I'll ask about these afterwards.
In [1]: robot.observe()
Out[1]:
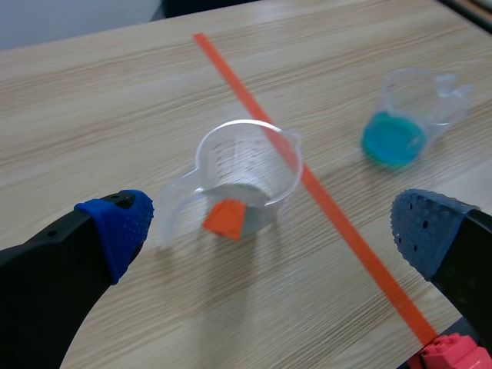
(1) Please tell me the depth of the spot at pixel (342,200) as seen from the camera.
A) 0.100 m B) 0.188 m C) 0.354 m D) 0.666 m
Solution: C
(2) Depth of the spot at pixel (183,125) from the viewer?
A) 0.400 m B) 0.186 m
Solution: A
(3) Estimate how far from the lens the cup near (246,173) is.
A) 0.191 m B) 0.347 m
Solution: B
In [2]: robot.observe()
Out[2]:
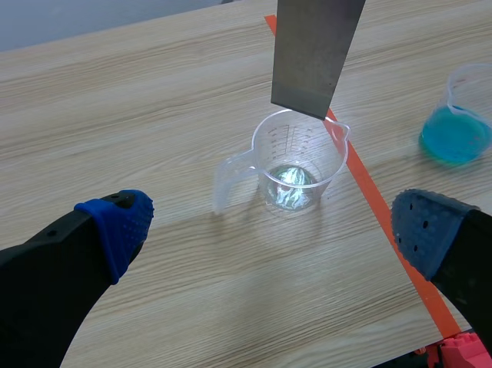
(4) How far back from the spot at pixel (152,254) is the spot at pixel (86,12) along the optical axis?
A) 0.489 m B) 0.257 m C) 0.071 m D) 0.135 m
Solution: A
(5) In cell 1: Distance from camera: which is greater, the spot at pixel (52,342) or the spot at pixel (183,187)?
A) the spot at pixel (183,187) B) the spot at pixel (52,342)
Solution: A
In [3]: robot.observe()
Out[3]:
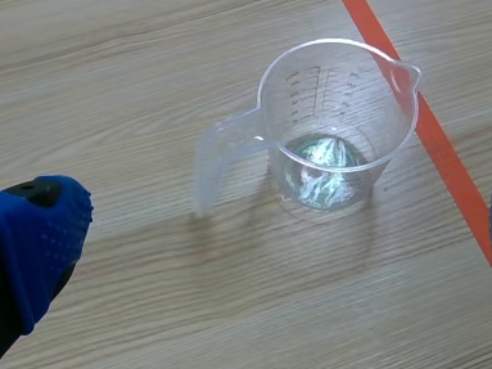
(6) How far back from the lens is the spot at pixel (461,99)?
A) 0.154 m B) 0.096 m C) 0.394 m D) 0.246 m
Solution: C
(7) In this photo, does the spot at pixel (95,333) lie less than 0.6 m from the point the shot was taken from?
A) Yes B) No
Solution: A
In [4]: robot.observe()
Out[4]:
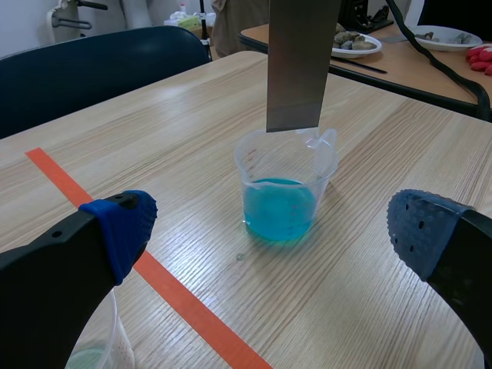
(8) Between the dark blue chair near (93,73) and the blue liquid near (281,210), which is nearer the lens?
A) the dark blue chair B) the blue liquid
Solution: B
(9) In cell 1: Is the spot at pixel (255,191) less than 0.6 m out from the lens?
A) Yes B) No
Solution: A
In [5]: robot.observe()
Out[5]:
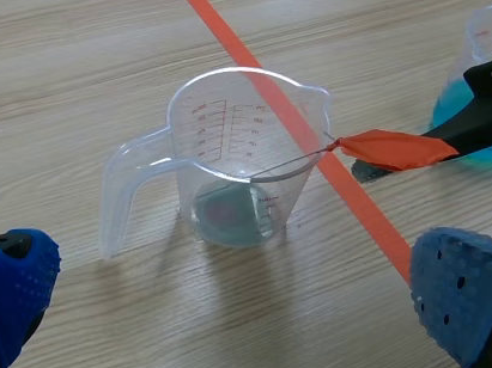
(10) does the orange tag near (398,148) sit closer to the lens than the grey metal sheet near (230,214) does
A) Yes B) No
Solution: A
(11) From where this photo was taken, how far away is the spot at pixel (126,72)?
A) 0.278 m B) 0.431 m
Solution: B
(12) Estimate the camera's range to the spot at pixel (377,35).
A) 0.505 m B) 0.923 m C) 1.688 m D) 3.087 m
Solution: A
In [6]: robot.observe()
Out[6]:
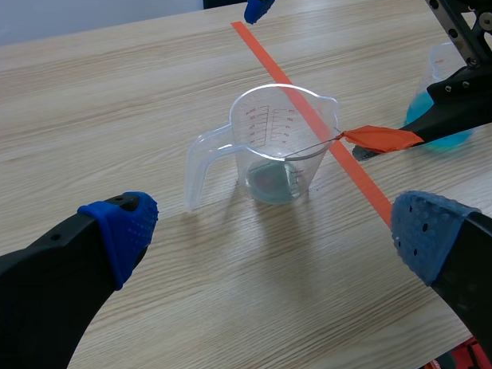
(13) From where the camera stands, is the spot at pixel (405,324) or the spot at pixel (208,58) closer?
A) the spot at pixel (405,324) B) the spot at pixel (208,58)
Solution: A
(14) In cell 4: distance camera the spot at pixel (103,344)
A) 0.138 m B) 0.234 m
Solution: B
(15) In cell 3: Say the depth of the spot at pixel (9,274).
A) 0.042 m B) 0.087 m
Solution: B
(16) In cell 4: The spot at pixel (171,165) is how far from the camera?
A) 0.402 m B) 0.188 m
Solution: A
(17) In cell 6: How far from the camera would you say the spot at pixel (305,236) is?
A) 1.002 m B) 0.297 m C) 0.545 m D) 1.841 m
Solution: B
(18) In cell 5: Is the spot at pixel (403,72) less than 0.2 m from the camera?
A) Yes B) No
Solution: B
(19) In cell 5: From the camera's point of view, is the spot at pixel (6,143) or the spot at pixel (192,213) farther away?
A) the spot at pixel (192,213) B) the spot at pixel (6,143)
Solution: B
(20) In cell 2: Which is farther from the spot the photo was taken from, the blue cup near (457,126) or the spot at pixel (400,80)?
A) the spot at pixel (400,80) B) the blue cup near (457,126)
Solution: A
